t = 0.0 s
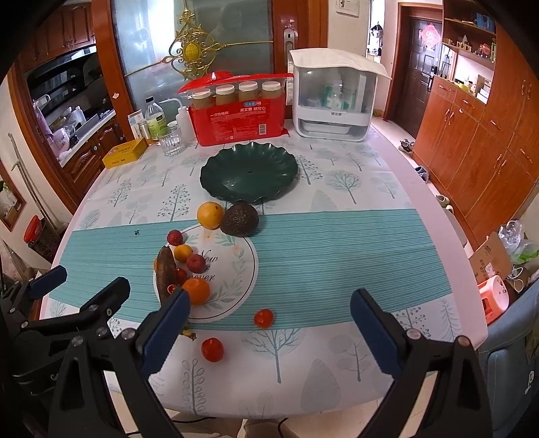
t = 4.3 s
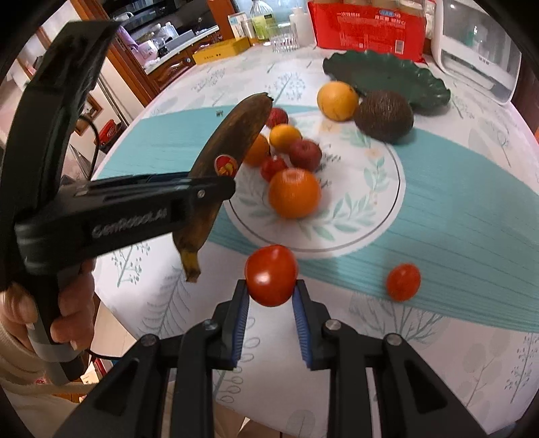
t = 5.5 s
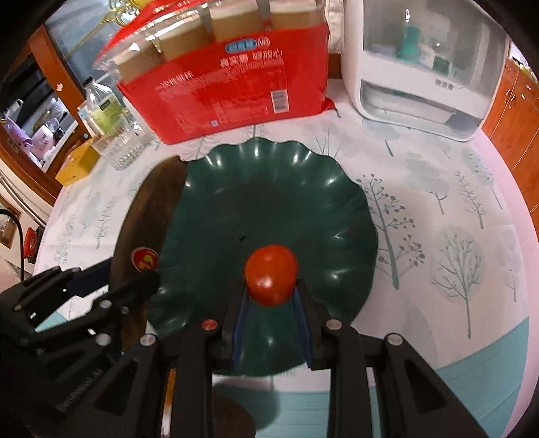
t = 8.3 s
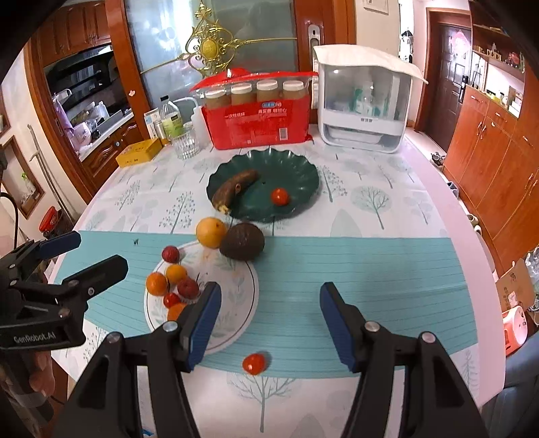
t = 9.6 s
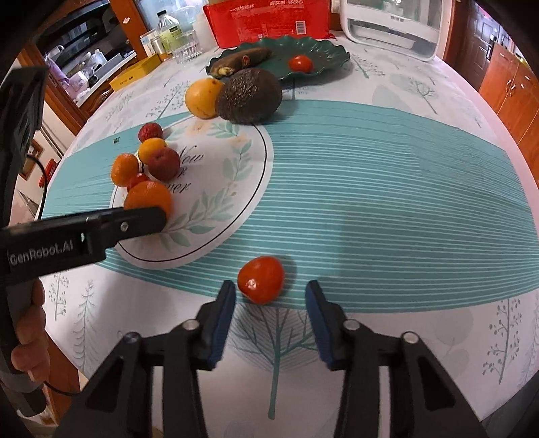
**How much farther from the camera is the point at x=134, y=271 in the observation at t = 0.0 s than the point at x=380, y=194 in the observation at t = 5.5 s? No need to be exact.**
149 millimeters.

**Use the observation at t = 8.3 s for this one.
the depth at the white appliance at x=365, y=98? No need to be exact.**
415 millimeters.

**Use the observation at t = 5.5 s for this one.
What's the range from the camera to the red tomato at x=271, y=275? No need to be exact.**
111 millimeters.

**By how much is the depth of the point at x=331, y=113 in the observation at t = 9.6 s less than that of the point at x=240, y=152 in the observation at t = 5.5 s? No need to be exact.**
31 millimeters.

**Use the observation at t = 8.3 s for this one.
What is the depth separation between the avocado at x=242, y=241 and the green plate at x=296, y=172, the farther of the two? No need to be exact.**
158 millimeters.

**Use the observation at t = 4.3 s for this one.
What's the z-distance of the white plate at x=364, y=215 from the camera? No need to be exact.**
176 millimeters.

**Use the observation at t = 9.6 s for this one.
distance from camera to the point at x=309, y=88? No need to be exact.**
222 millimeters.

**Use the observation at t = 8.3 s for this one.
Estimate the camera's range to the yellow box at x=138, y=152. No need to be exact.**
589 millimeters.

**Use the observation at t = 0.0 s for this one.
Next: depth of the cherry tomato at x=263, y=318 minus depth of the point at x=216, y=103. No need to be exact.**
-226 millimeters.

